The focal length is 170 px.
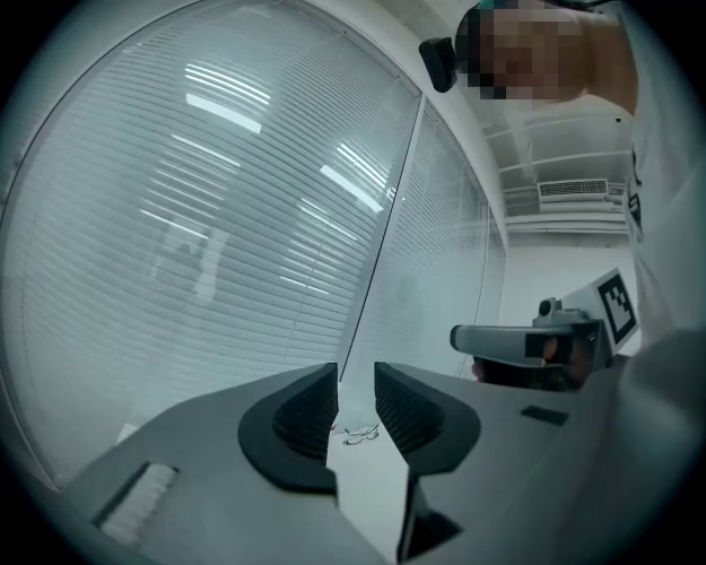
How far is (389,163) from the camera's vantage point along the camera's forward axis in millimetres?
509

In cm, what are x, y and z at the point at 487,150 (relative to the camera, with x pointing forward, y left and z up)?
(128.3, -146.2, 143.5)

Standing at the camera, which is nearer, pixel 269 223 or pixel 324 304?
pixel 269 223

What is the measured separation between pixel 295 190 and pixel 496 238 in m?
1.906

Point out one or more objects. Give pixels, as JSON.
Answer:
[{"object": "glasses", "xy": [358, 436]}]

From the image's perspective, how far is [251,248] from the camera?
0.309 meters

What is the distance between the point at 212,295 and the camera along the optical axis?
0.271m

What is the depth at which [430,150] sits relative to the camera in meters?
0.666

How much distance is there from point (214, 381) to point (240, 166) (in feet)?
1.477

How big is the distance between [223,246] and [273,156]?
227 millimetres

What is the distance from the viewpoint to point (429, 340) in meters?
0.707

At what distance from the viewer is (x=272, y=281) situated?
340mm

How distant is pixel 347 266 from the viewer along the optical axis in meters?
0.447

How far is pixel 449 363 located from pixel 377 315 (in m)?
0.711

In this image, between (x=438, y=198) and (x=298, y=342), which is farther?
(x=438, y=198)

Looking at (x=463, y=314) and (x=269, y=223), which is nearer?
(x=269, y=223)

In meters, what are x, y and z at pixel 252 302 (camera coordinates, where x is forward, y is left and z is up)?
(0.318, 0.205, -0.041)

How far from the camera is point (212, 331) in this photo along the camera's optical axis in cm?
27.2
